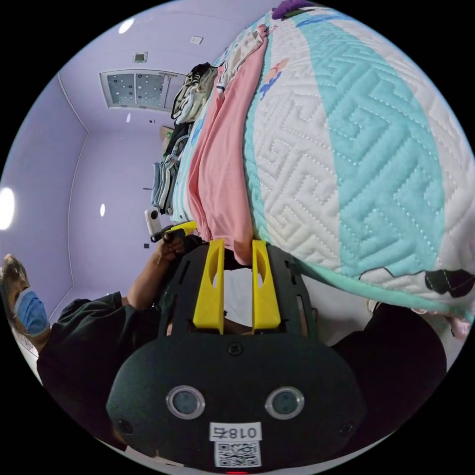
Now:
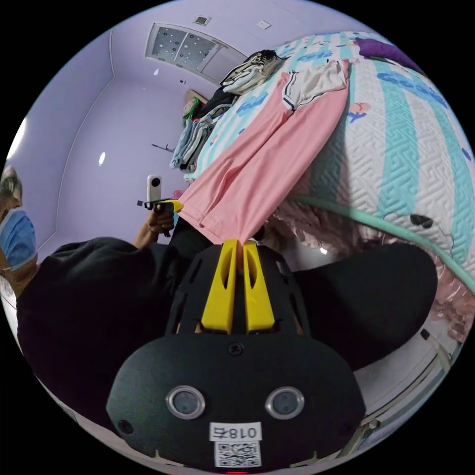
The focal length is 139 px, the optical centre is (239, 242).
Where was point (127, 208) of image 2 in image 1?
[134, 251]
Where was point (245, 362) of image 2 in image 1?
on the gripper
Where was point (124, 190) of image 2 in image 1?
[128, 237]
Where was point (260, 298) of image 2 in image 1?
moved
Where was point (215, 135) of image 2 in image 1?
[180, 173]
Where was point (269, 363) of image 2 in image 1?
on the gripper
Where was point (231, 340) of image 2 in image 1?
on the gripper
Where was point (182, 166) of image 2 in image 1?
[161, 211]
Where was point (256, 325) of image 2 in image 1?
on the gripper
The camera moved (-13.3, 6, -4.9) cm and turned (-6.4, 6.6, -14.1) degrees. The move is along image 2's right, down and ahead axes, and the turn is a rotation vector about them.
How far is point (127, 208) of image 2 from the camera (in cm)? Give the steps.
Match in image 1: (134, 251)
Lens distortion: too large to triangulate
Depth ≈ 184.4 cm
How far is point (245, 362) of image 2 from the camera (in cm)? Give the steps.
Match in image 1: it moves with the camera, so can't triangulate
Depth ≈ 4.0 cm
